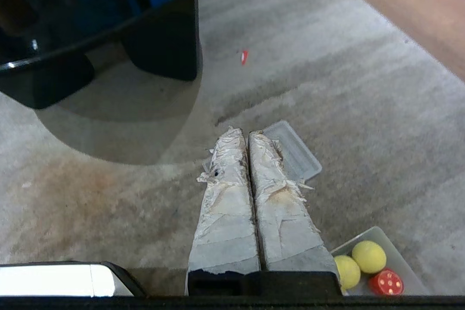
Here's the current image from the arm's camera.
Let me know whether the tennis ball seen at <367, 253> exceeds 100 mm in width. no
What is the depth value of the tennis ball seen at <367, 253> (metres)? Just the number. 0.583
